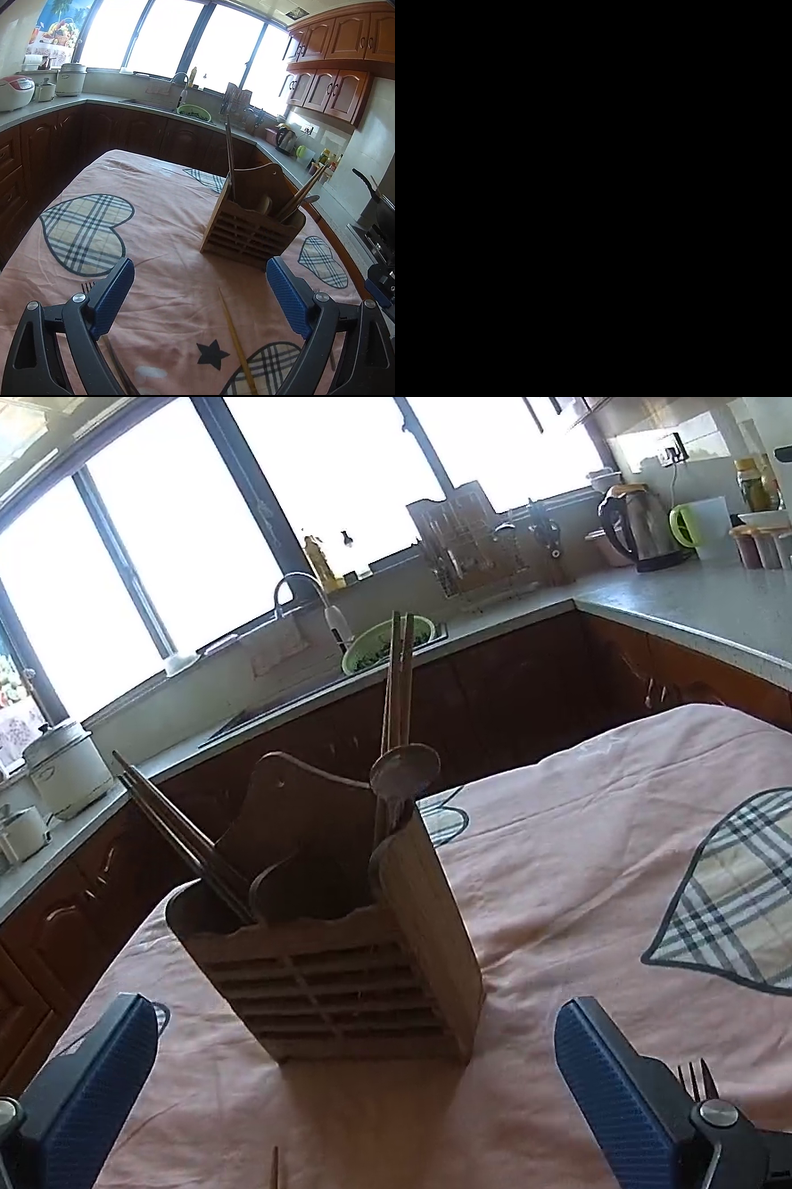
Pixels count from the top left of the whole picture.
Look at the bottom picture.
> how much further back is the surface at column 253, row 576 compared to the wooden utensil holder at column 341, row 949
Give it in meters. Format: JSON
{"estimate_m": 2.07}
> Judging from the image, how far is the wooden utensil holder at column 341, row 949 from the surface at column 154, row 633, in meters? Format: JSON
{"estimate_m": 2.46}
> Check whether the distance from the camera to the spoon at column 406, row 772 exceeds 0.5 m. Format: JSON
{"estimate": false}
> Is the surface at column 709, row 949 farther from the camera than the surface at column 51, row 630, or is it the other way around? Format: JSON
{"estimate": "surface at column 51, row 630"}
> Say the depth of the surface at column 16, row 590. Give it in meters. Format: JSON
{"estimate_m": 2.12}
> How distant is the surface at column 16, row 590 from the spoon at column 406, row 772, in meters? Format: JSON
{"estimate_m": 2.83}
